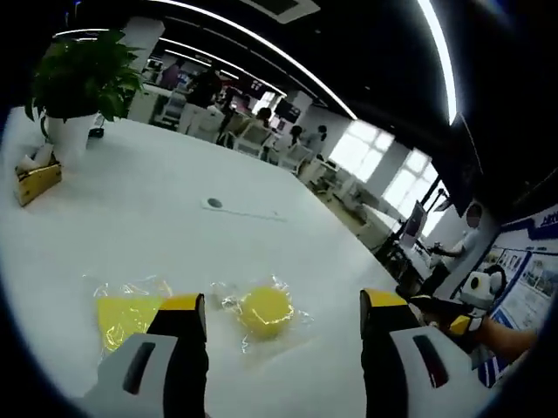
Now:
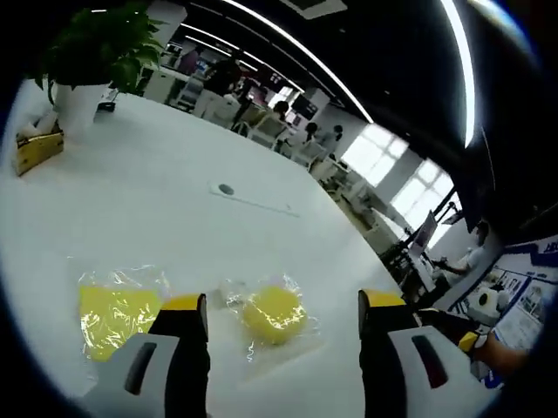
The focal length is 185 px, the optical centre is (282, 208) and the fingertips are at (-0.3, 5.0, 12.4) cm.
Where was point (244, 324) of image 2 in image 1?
[240, 321]
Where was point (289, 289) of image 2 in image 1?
[277, 288]
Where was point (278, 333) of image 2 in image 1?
[270, 328]
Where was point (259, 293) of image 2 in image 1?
[250, 294]
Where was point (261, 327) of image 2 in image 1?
[255, 324]
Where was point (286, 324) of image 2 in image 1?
[277, 319]
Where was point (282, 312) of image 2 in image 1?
[273, 309]
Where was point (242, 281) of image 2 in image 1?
[234, 284]
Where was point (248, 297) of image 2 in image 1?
[241, 298]
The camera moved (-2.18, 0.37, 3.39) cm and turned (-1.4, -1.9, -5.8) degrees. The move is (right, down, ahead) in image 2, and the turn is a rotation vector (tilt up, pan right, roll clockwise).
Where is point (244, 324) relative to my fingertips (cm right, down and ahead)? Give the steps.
In image 1: (240, 321)
Lens distortion: noticeable, but triangulation still works here
Without the rotation = (240, 321) rotated by (1.4, 1.9, 5.8) degrees = (236, 310)
Parallax in y = 310 - 324 = -14 px
Pixels from centre = 310 - 208 = 102 px
Depth = (focal length · move down - pixels from centre · move ahead) / parallax = (185 · 0.37 - 102 · 3.39) / (-14) = (68.45 - 345.78) / (-14) = -277.33 / (-14) = 19.8 cm
Right of the camera ≈ -4.8 cm
Down from the camera ≈ 14.6 cm
Offset = (right, down, depth) - fingertips = (-4.8, 14.6, 19.8) - (-0.3, 5.0, 12.4) = (-4.5, 9.6, 7.4) cm
Is that point where the fingertips would close? no
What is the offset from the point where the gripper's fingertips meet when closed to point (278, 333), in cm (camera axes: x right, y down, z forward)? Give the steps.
In image 1: (270, 328)
Lens distortion: too large to triangulate
Estimated depth ≈ 18.7 cm
Right of the camera ≈ -0.5 cm
Down from the camera ≈ 15.2 cm
Offset = (right, down, depth) - fingertips = (-0.5, 15.2, 18.7) - (-0.3, 5.0, 12.4) = (-0.2, 10.2, 6.3) cm
Is that point where the fingertips would close? no
